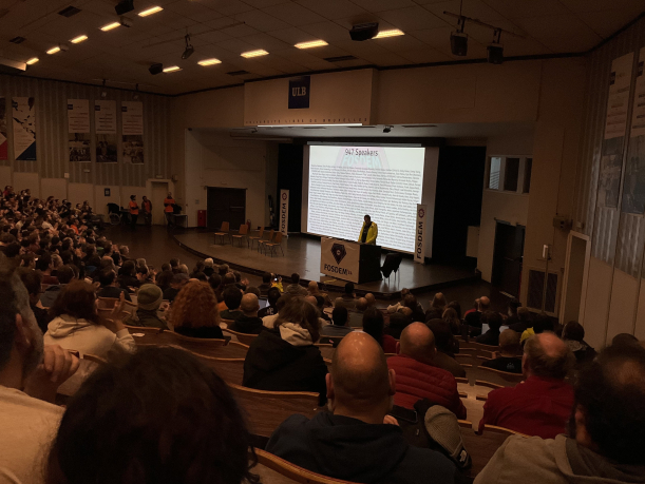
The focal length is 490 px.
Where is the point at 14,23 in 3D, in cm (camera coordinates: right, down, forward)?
(-660, -468, 1059)

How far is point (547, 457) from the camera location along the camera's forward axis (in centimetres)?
140

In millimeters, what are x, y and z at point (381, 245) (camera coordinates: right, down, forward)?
(1763, 94, 14648)

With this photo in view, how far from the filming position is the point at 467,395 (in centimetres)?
326

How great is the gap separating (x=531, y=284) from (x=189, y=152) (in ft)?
44.4

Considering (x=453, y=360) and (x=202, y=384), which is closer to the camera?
(x=202, y=384)

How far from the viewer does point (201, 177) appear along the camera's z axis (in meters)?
19.2

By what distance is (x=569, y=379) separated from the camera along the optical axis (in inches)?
104

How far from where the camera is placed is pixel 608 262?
284 inches

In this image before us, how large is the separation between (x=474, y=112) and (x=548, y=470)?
31.0ft

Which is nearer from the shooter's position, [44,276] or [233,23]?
[44,276]

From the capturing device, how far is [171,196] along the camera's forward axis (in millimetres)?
19418

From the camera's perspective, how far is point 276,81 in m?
13.4

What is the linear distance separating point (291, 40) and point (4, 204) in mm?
8696

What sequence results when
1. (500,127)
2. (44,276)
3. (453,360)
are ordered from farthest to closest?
(500,127) → (44,276) → (453,360)

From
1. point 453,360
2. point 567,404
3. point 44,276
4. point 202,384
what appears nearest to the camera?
point 202,384

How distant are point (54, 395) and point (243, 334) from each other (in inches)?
109

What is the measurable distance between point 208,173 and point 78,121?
5073 mm

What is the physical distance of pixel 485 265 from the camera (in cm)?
1251

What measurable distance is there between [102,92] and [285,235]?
29.2ft

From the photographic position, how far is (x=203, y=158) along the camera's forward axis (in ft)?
62.6

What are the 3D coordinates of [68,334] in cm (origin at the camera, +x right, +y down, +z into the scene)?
(-142, 52, 276)
